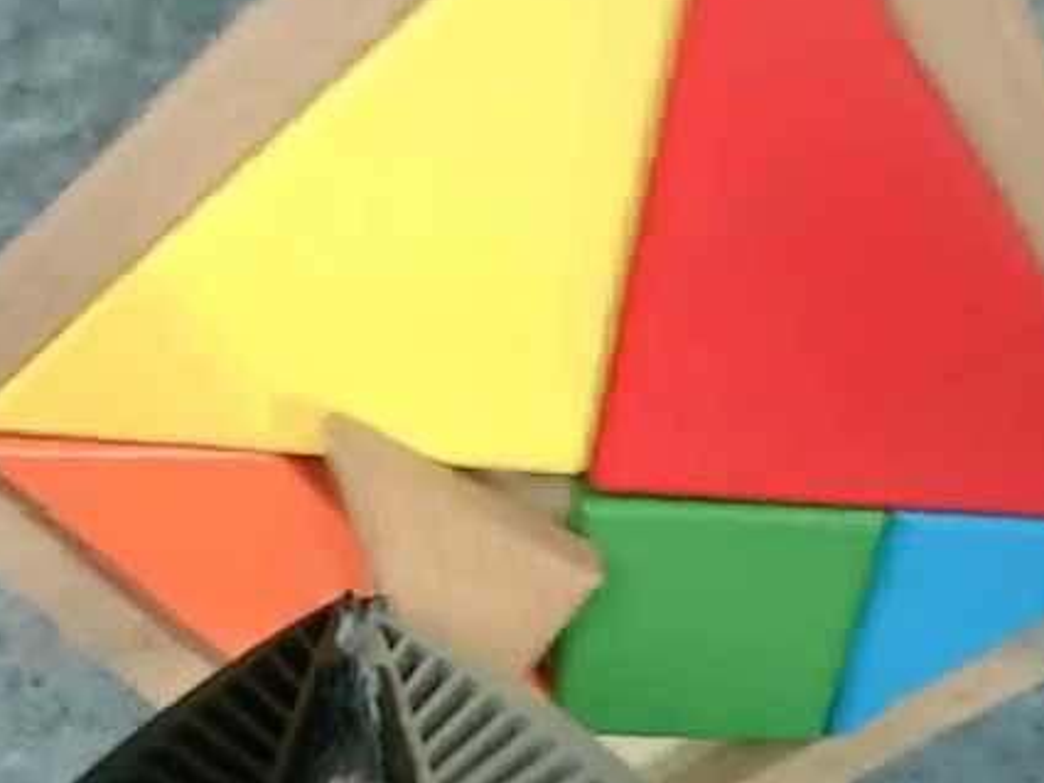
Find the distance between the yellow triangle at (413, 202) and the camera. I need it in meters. ~0.110 meters
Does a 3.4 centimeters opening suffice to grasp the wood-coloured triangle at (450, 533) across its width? yes
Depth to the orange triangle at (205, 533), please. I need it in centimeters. ~13.3 centimeters
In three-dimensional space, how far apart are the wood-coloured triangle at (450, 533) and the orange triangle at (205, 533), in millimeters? ~30 millimeters
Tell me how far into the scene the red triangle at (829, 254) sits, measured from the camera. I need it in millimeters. ~111 millimeters
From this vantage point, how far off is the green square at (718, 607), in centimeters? ~13.3 centimeters
